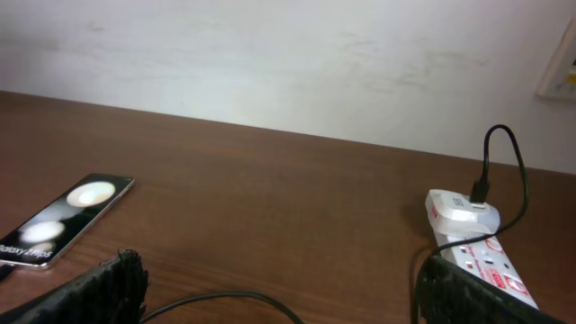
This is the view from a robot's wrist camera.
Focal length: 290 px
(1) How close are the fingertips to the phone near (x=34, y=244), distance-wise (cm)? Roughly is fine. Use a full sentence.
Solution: The phone near (x=34, y=244) lies roughly 35 cm from the fingertips.
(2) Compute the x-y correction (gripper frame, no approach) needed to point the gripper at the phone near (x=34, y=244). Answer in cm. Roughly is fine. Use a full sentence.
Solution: The sideways and vertical offset from the gripper's axis to the phone near (x=34, y=244) is 27 cm to the left and 14 cm down.
